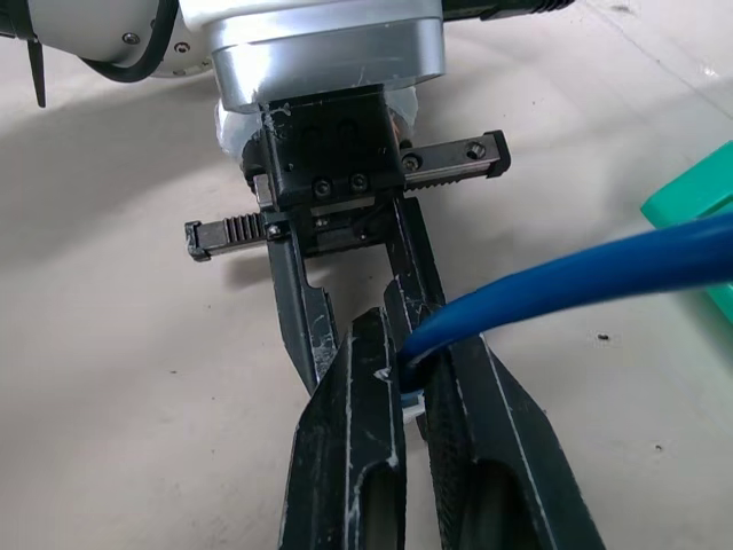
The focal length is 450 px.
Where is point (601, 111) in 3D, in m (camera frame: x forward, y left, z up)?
(0.199, -0.105, 0.072)

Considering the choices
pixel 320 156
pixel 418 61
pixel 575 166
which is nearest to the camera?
pixel 418 61

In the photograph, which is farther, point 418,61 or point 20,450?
point 20,450

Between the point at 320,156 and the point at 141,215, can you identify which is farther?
the point at 141,215

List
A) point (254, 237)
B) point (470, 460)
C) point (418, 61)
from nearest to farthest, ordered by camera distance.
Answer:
point (470, 460), point (418, 61), point (254, 237)

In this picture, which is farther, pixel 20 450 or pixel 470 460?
pixel 20 450

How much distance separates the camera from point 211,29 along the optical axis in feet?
0.256

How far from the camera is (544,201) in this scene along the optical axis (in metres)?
0.178

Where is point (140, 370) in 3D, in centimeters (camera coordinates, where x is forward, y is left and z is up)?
(15.1, 7.5, -3.2)

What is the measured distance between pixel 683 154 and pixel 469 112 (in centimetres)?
8.9

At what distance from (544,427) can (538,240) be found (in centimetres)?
11.9

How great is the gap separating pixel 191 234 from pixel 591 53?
20.1 cm

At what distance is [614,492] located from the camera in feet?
0.434

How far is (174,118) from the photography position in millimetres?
203

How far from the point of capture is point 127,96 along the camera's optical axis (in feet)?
0.687

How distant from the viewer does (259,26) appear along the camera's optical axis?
0.078 meters

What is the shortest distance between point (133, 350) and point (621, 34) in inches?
10.19

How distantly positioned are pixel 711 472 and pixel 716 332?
4.6 centimetres

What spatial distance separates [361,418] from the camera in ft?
0.207

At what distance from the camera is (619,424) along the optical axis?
14.0 centimetres

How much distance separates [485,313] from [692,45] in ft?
0.778

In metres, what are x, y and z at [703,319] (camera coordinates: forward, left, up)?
(0.155, -0.117, -0.015)

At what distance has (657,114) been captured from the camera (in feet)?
0.646
